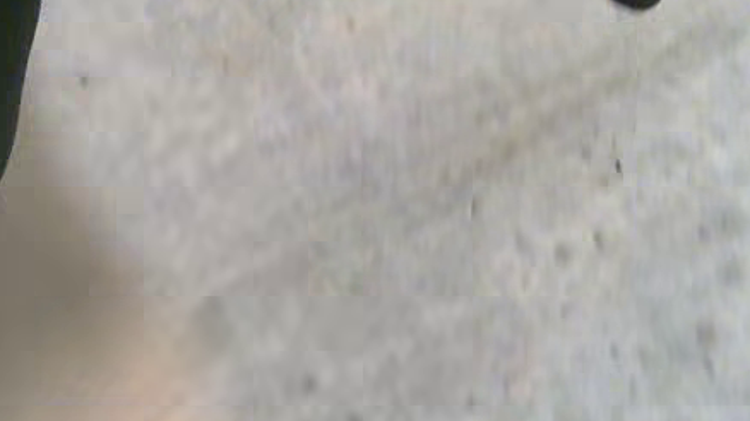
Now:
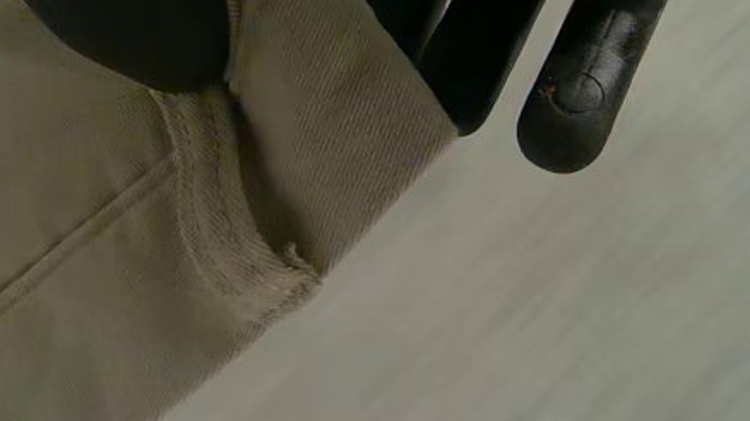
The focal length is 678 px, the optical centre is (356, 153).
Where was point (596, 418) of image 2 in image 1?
out of view
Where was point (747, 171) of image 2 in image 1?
out of view
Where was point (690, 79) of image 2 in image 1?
out of view
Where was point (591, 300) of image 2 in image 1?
out of view
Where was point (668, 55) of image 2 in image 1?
out of view
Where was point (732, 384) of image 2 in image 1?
out of view
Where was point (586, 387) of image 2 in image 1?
out of view
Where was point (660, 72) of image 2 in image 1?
out of view
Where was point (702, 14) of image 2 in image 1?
out of view
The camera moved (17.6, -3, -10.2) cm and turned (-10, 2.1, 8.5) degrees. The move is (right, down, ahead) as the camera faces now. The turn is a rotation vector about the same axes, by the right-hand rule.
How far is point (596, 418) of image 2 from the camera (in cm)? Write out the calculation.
Same point in image 1: out of view, so can't triangulate
Depth by eye ≈ 53.2 cm
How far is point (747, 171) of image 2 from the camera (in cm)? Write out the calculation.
Same point in image 1: out of view, so can't triangulate
Depth by eye ≈ 55.6 cm
